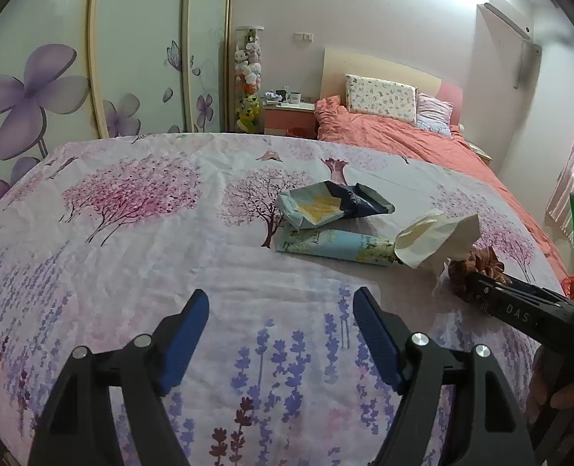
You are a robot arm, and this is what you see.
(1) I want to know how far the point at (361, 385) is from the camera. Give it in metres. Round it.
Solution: 0.13 m
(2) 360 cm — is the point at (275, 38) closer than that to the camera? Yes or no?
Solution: Yes
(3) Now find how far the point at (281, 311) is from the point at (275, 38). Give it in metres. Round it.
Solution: 2.28 m
